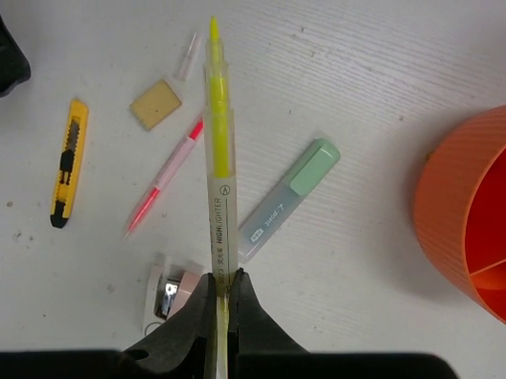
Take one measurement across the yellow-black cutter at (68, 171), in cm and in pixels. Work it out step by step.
Real span ~ 10.1 cm
Endpoints: (58, 227), (81, 102)
Span in the image = sqrt((81 - 58)**2 + (227 - 102)**2) = 127 px
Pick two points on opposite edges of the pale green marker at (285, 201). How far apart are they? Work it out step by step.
Real span ~ 2.3 cm
Endpoints: (272, 190), (294, 209)
Span in the image = sqrt((294 - 272)**2 + (209 - 190)**2) = 29 px
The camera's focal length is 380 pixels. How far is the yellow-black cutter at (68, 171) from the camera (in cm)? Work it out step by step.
Depth = focal length * real span / span in the image = 380 * 10.1 / 127 = 30.2 cm
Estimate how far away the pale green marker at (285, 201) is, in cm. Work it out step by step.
Depth = focal length * real span / span in the image = 380 * 2.3 / 29 = 30.1 cm
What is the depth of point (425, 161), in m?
0.303
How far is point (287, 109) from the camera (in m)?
0.292
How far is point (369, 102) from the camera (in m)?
0.291
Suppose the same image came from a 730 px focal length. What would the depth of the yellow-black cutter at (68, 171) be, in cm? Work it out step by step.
Depth = focal length * real span / span in the image = 730 * 10.1 / 127 = 58.1 cm
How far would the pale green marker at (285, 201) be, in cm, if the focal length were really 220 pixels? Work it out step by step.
Depth = focal length * real span / span in the image = 220 * 2.3 / 29 = 17.4 cm
